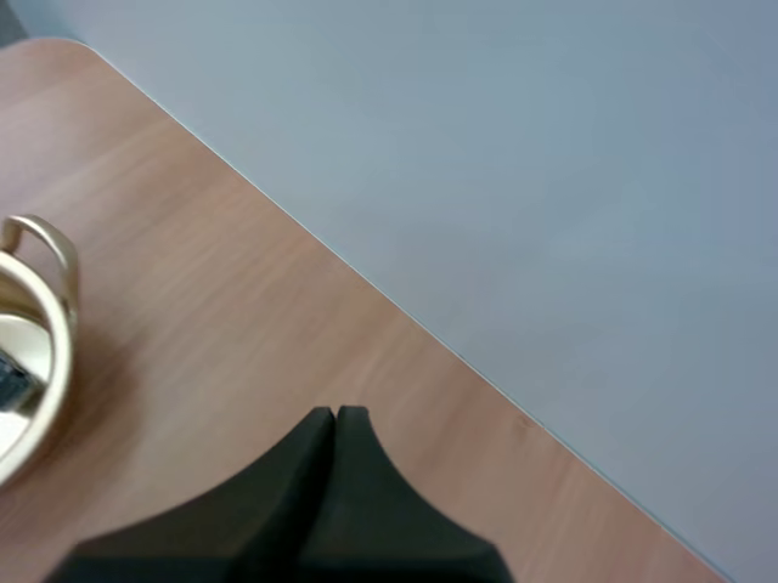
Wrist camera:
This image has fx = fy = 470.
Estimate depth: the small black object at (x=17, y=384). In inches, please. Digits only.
12.2
